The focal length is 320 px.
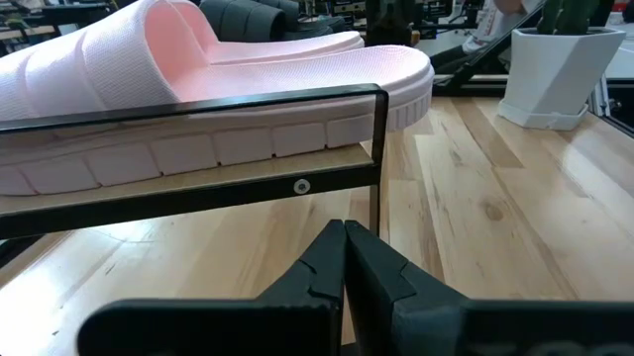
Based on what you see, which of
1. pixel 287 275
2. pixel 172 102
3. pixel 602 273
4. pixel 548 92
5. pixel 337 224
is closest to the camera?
pixel 287 275

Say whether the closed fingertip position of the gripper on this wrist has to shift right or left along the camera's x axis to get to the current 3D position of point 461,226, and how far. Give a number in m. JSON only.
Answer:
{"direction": "right", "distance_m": 0.135}

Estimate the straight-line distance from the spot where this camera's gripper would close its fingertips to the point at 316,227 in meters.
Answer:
0.23

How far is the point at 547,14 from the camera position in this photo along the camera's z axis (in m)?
0.48

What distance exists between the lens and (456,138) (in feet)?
1.64

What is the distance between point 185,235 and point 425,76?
0.28m

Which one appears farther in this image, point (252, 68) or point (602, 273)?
point (602, 273)

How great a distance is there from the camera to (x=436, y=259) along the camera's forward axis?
0.29 meters

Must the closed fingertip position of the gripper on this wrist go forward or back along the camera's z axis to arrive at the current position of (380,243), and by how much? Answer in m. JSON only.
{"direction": "back", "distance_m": 0.024}

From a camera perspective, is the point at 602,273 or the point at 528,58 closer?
the point at 602,273

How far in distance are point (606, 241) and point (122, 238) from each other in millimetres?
478

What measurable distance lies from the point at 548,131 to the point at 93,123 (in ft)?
1.99

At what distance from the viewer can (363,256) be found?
0.255 feet

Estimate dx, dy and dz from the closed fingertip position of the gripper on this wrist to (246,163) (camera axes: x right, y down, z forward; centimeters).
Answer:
(-4.3, -2.7, 3.4)

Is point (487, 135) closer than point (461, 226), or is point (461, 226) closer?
point (461, 226)

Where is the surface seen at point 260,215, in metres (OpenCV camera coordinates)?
(-0.066, 0.038, 0.357)

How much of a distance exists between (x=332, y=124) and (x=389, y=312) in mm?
93

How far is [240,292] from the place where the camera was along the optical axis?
0.877 feet

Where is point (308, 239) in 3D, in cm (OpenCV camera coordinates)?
(-1.1, 5.8, 31.9)

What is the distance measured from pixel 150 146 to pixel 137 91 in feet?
0.07

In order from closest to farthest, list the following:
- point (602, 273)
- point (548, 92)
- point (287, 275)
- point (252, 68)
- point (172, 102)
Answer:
point (287, 275) → point (172, 102) → point (252, 68) → point (602, 273) → point (548, 92)

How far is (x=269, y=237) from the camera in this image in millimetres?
324

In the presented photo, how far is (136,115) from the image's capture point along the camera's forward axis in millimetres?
116

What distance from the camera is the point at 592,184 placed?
0.38 meters

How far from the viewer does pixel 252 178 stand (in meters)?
0.14

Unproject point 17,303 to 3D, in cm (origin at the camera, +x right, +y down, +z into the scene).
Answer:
(-25.2, 10.2, 26.5)

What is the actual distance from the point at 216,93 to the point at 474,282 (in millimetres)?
248
